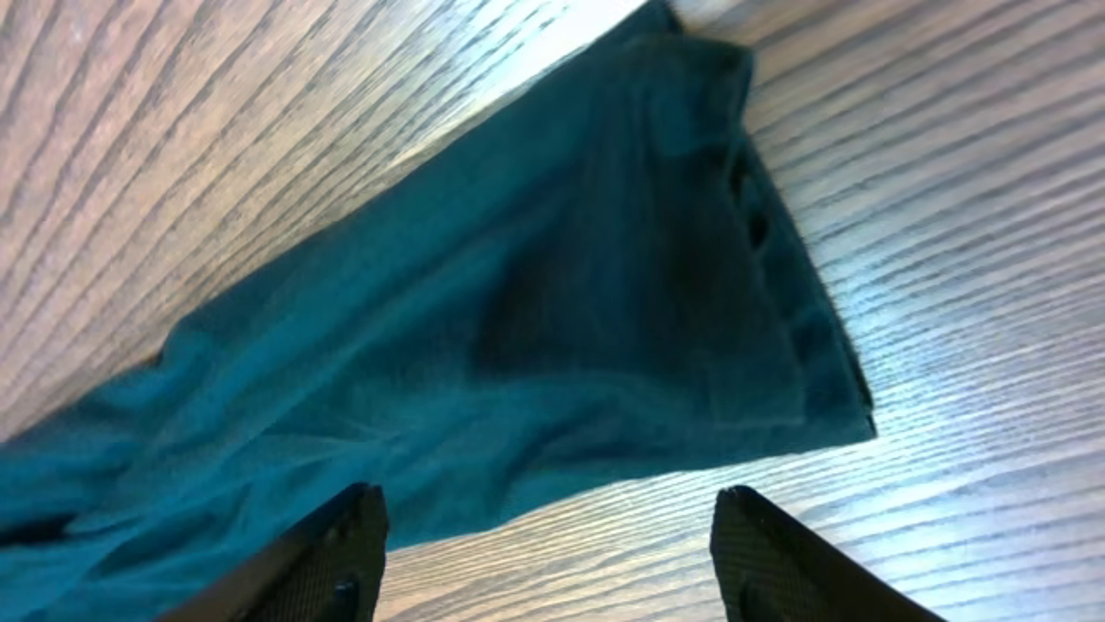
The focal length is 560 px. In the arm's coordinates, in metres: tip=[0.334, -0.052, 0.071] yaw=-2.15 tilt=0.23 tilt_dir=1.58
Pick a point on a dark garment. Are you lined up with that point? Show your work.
Dark garment: at (549, 330)
Spot straight below the gripper: (596, 311)
Error right in the image ≈ -0.012 m
Error up in the image ≈ -0.007 m
Image right, in the arm's axes = (cos(yaw), sin(yaw)) = (cos(-2.15), sin(-2.15)) = (-0.547, -0.837)
Image up, in the arm's axes = (-sin(yaw), cos(yaw)) = (0.837, -0.547)
Move = error right × image right + error up × image up = -0.012 × (-0.547, -0.837) + (-0.007) × (0.837, -0.547) = (0.001, 0.014) m
Goal = tip + move = (0.334, -0.052) + (0.001, 0.014) = (0.335, -0.038) m
Length of the move = √(0.001² + 0.014²) = 0.014 m
Lined up (within 0.02 m)? 0.014 < 0.02, so yes
